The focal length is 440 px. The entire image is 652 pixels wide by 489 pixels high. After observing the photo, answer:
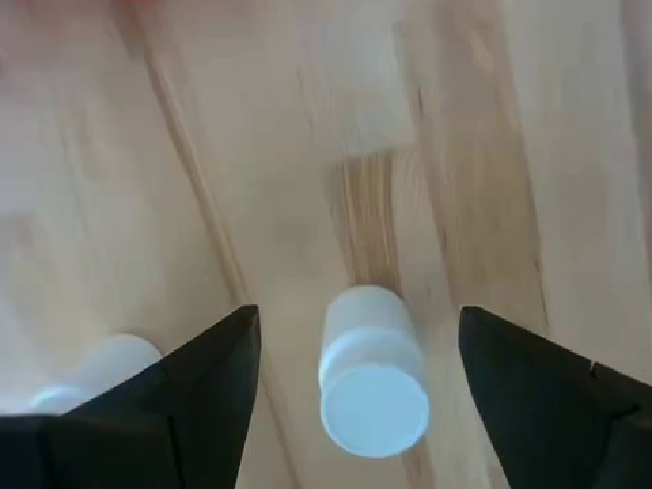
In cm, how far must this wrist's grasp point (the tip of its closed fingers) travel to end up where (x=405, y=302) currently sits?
9.9

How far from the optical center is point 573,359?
7.6 cm

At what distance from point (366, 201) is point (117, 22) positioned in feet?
0.426

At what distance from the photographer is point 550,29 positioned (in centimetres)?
17.5

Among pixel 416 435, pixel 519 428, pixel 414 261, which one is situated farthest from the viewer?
pixel 414 261

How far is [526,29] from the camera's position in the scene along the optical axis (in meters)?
0.176

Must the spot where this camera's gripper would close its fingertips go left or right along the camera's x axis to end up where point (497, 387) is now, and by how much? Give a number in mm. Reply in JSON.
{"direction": "right", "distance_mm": 25}

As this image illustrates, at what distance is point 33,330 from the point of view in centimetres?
21.8

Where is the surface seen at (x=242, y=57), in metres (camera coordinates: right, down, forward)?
(-0.035, -0.078, 0.184)

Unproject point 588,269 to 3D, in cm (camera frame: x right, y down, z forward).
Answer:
(11.7, 1.1, 19.6)

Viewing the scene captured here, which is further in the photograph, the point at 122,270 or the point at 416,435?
the point at 122,270

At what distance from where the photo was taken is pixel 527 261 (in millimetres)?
196

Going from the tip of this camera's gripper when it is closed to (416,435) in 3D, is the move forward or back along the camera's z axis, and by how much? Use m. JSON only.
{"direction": "forward", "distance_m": 0.032}

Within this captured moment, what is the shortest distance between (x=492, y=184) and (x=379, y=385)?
0.338 feet

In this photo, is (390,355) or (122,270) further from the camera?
(122,270)

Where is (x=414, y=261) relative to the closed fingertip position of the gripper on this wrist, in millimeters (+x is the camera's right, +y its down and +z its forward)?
(31, -12, 90)

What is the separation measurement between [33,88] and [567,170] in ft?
0.769

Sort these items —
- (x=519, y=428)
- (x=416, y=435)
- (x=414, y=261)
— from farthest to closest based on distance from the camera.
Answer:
(x=414, y=261) → (x=416, y=435) → (x=519, y=428)

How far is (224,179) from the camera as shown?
19.6 centimetres

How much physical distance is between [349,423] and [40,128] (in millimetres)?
183

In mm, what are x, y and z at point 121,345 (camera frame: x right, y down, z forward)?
(-97, 48, 207)

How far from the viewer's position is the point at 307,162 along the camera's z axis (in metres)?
0.193

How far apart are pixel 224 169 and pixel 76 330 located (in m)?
0.113

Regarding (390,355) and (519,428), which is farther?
(390,355)

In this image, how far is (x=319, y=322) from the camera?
20.9cm

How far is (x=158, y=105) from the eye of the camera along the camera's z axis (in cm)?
19.0

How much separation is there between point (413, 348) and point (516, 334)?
7.2 cm
